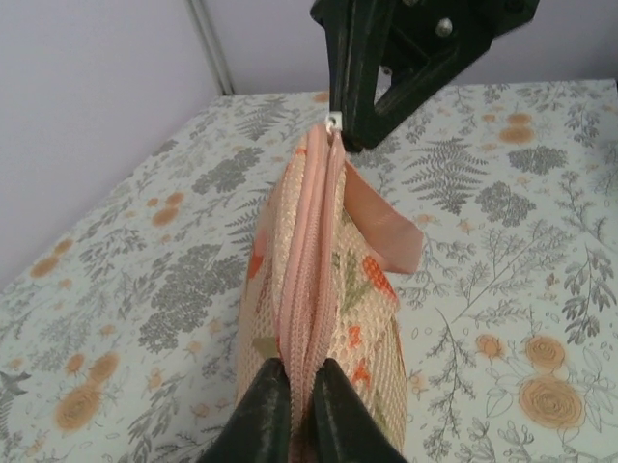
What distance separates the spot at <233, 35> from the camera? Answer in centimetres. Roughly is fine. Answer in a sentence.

The spot at <233, 35> appears at a camera distance of 83 cm.

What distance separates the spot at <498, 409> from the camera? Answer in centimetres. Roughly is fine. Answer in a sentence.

The spot at <498, 409> appears at a camera distance of 31 cm.

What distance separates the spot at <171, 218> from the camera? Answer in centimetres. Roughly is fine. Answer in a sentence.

The spot at <171, 218> appears at a camera distance of 58 cm.

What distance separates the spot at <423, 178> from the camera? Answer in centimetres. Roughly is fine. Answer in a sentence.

The spot at <423, 178> appears at a camera distance of 52 cm.

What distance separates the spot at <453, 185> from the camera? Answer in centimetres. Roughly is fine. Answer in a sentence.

The spot at <453, 185> appears at a camera distance of 50 cm.

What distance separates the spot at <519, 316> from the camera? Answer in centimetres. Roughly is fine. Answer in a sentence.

The spot at <519, 316> appears at a camera distance of 36 cm.

